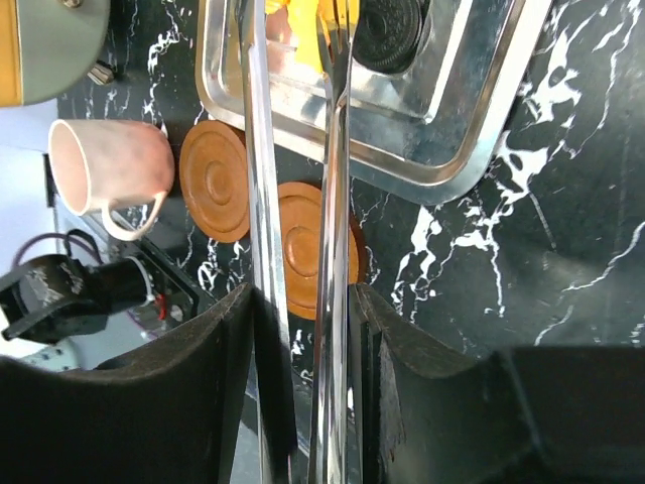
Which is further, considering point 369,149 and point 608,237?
point 369,149

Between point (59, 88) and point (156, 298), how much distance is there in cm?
24.9

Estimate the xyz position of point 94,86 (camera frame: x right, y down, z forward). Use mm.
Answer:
(-281, -195, 481)

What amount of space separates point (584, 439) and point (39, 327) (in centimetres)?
46.2

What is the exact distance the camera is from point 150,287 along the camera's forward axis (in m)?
0.477

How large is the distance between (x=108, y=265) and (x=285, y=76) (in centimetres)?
31.6

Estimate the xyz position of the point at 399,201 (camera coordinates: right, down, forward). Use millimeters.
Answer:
(49, -29, 256)

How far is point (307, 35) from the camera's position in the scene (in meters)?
0.252

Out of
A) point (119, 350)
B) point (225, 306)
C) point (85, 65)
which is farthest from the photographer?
point (119, 350)

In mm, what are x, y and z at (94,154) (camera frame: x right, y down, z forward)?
(-199, -79, 341)

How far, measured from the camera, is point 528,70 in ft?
0.638

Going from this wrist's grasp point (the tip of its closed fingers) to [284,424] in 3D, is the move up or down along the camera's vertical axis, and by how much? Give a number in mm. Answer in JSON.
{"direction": "down", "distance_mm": 42}

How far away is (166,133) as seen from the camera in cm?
40.5

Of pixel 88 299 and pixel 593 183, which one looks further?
pixel 88 299

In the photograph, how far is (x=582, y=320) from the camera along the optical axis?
0.205 m

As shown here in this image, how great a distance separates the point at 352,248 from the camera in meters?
0.275

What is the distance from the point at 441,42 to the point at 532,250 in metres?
0.124

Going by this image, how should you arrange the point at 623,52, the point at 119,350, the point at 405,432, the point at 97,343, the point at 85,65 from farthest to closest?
1. the point at 97,343
2. the point at 119,350
3. the point at 85,65
4. the point at 623,52
5. the point at 405,432

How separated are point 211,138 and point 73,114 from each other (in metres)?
0.325

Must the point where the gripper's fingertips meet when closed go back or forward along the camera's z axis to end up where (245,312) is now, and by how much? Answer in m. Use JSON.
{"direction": "back", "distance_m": 0.027}

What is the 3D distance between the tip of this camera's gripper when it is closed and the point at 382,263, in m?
0.135

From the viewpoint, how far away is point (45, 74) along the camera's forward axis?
1.241 ft

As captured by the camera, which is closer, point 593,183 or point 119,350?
point 593,183

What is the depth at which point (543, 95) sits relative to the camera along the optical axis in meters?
0.193

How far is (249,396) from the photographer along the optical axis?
0.415 meters

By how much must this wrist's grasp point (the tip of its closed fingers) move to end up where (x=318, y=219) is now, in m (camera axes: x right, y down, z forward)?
(0.005, -0.036, 0.142)

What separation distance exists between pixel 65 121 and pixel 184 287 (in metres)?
0.200
